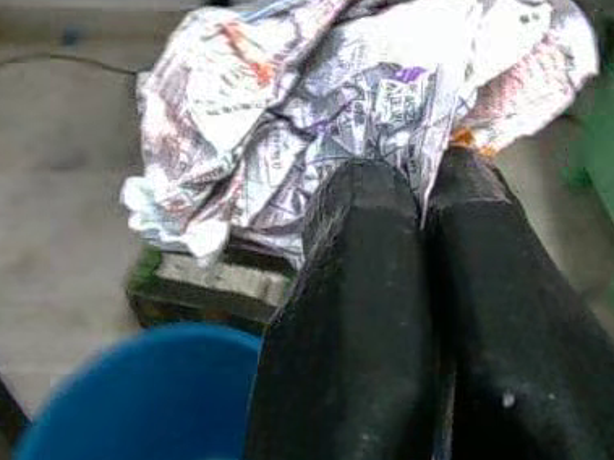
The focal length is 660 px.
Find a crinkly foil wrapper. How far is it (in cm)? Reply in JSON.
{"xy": [345, 101], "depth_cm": 11.0}
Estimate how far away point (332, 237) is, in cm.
6.9
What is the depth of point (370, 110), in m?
0.11
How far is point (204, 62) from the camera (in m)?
0.12
